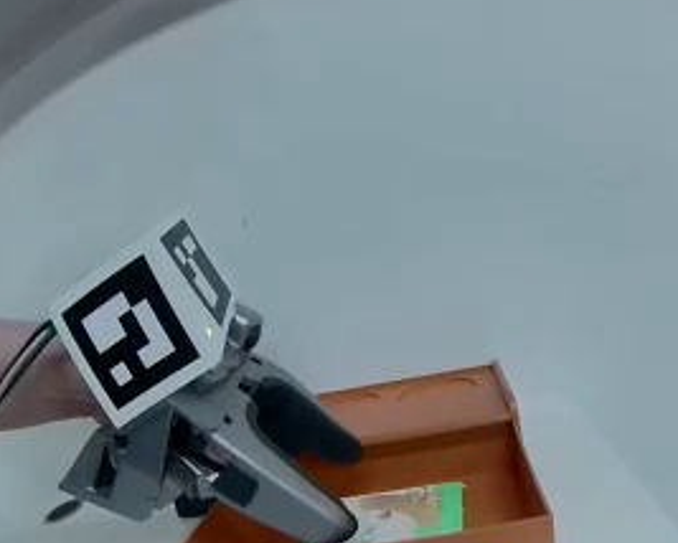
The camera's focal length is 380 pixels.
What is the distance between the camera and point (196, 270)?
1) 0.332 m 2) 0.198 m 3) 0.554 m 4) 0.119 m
2
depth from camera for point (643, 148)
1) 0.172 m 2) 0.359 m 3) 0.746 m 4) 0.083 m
2
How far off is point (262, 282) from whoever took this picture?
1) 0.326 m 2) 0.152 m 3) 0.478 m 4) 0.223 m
3
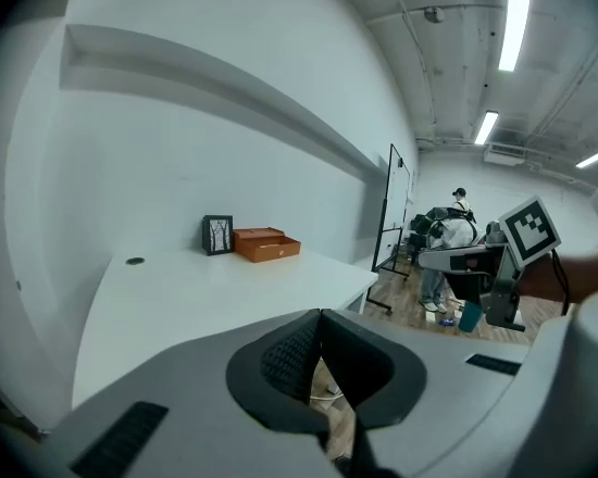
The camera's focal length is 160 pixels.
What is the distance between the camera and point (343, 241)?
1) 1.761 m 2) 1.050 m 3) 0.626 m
1
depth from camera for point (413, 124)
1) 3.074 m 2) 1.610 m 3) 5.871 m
1
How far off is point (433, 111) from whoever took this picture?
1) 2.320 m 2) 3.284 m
1
